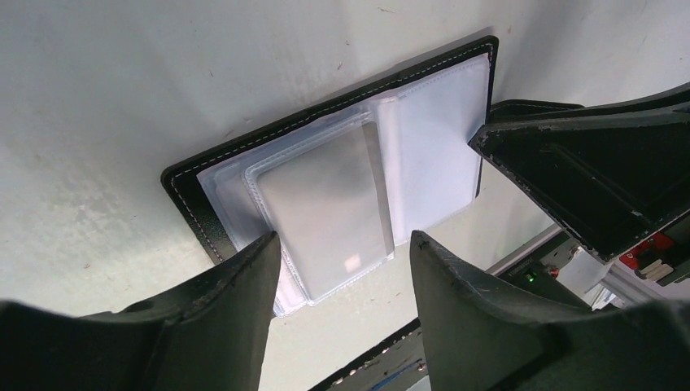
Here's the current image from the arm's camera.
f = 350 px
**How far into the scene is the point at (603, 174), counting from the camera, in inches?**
About 5.9 in.

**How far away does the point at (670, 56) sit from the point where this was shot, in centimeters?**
About 27.9 cm.

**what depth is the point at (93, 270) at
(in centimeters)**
About 12.8 cm.

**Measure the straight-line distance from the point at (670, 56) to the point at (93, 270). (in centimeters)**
About 41.0 cm.

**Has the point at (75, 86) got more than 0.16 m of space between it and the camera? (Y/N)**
N.

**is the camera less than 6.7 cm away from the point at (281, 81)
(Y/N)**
N.

